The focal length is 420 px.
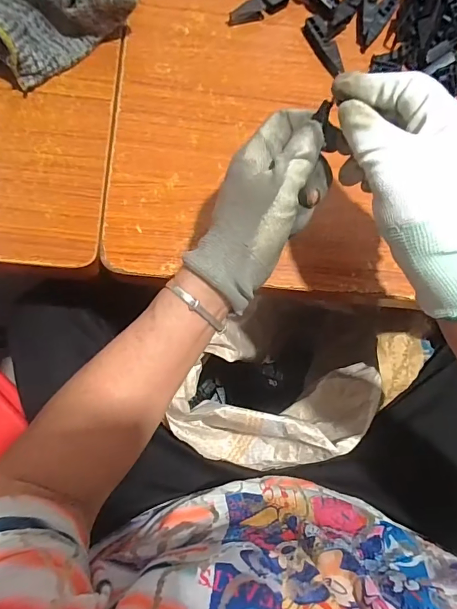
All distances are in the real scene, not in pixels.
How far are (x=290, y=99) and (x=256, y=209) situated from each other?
190mm

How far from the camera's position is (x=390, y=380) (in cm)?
48.7

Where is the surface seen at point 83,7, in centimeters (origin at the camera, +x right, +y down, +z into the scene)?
(-11.8, -23.9, 38.4)

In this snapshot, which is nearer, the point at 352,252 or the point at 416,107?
the point at 416,107

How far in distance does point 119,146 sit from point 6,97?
0.355 feet

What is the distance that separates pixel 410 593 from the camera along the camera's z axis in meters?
0.241

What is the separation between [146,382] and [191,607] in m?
0.144

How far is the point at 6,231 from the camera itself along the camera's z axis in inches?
14.69

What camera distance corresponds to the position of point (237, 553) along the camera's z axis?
25.4 cm

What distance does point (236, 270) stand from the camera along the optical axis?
0.300 m

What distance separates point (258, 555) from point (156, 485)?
0.196 meters

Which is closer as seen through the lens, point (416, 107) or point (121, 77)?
point (416, 107)

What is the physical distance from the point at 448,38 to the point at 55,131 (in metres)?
0.385

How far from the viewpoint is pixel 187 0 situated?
1.452 ft

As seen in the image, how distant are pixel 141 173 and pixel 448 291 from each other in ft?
0.897

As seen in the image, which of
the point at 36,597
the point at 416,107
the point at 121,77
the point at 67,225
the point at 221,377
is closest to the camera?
the point at 36,597

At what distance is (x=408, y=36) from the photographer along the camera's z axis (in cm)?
44.0

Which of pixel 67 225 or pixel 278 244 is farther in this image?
pixel 67 225

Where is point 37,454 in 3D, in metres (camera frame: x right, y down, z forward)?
(-0.123, 0.099, 0.266)

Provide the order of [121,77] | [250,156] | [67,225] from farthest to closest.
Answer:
[121,77] > [67,225] > [250,156]

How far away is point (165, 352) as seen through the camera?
302mm

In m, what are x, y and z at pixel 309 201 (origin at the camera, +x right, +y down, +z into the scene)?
(0.060, -0.072, 0.318)

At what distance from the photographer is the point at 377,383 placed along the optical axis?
48.1 cm
